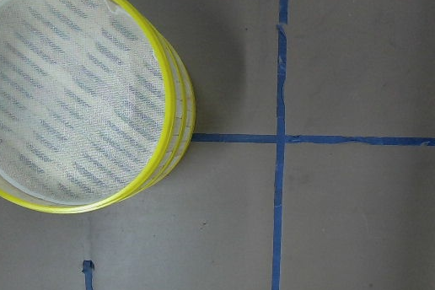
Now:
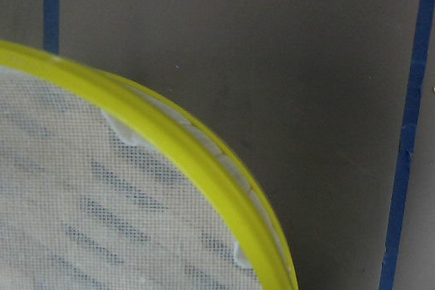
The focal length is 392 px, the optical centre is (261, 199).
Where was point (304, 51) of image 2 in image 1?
out of view
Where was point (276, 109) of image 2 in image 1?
[409, 21]
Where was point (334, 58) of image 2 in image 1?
out of view
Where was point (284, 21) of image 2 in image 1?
out of view
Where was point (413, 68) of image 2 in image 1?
out of view
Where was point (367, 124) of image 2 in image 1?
out of view
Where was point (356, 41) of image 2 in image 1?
out of view
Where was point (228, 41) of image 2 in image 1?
out of view
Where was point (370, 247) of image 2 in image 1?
out of view
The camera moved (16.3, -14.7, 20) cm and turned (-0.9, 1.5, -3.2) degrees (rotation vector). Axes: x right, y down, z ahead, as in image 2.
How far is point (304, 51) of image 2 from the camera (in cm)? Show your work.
In image 1: out of view, so can't triangulate
Depth by eye ≈ 25.3 cm
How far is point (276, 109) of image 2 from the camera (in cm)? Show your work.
In image 1: (409, 21)
Lens distortion: small
Without the rotation = (409, 21) rotated by (0.9, -1.5, 3.2) degrees = (408, 24)
Parallax in x = 408 - 276 = 132 px
Pixels from centre = 408 - 261 = 147 px
Depth = (focal length × move right - pixels from centre × move ahead) / parallax = (392 × 16.3 - 147 × 20) / 132 = (6389.6 - 2940) / 132 = 3449.6 / 132 = 26.1 cm
